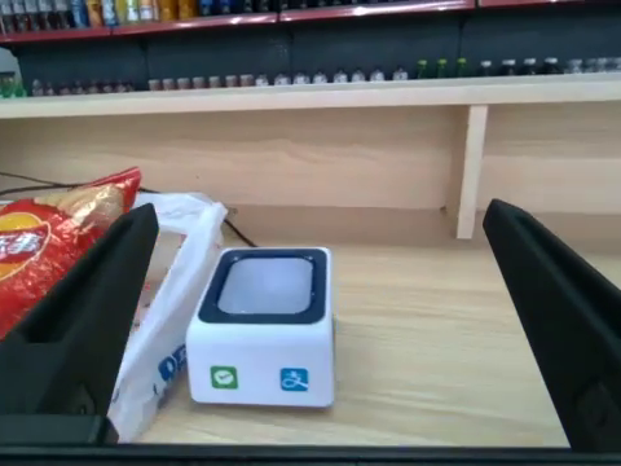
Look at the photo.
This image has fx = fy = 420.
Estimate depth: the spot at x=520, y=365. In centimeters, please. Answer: about 32.6 cm
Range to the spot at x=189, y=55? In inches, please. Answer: about 73.7 in
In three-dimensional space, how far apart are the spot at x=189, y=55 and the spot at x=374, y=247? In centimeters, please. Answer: about 169.4 cm
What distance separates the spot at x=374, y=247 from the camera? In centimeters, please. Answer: about 51.8 cm
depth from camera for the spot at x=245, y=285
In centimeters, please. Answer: about 32.3 cm
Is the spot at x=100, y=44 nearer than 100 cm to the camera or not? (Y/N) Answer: N
